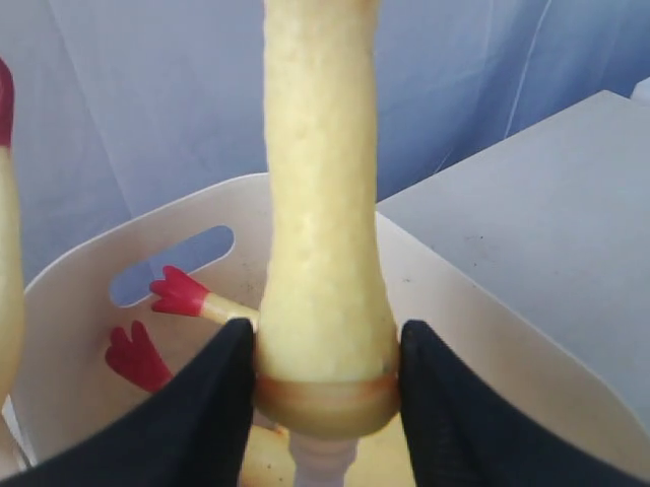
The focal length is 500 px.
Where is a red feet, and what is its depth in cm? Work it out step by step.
Location: (134, 359)
Edges: (115, 371), (154, 348)
Apparent size = sqrt((154 - 115)^2 + (371 - 348)^2) = 45 px
True size ≈ 2.5 cm
Distance from the camera = focal length * true size / apparent size = 500 * 2.5 / 45 = 27.8 cm
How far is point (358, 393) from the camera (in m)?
0.101
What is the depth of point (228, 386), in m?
0.091
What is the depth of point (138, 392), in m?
0.266
